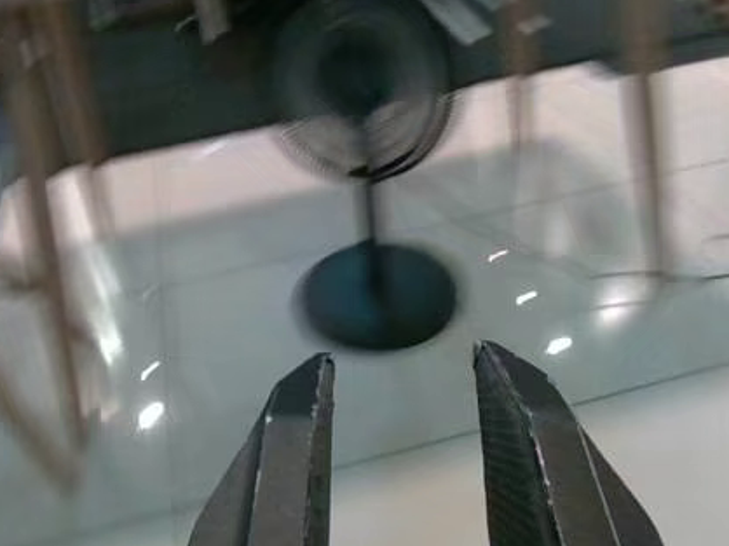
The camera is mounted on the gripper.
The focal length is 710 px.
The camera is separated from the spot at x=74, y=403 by 43 in.
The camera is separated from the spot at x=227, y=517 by 3 in.
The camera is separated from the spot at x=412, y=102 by 44 in.
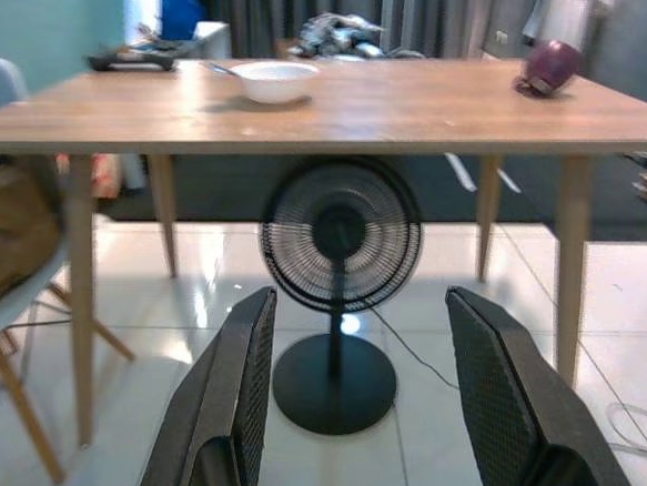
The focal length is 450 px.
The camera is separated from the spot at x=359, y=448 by 39 in.
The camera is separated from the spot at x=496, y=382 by 3 in.
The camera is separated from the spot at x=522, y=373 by 3 in.
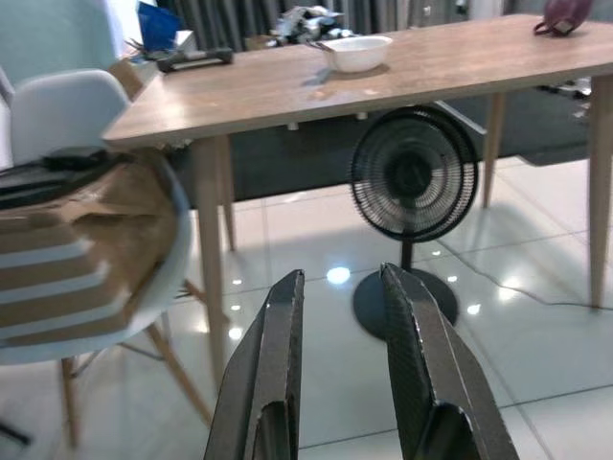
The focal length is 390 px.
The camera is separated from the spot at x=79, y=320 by 26 in.
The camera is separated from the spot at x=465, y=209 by 36 in.
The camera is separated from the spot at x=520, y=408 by 35 in.
